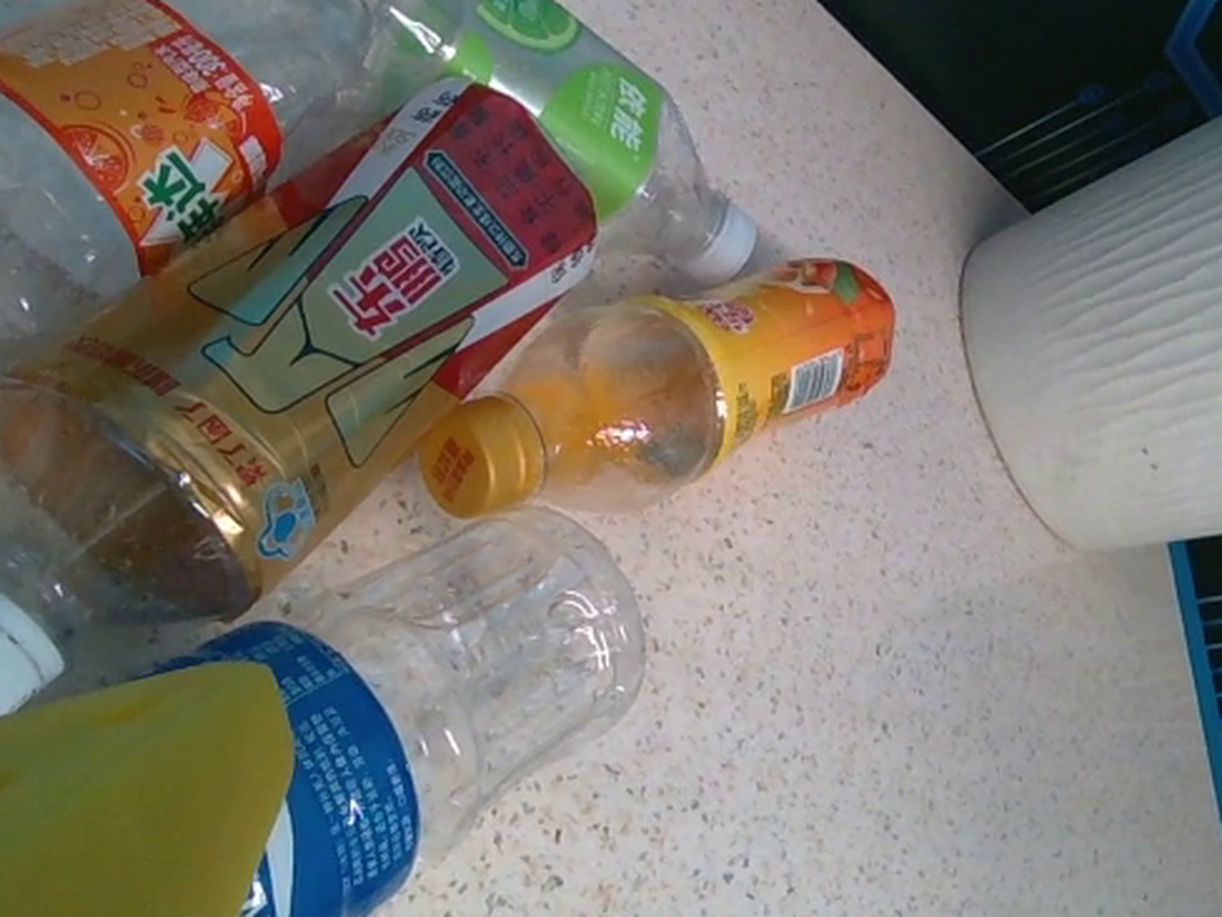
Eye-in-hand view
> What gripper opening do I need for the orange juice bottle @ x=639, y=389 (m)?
Around 0.058 m, I'd say.
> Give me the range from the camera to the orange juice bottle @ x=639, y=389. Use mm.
The orange juice bottle @ x=639, y=389 sits about 277 mm away.
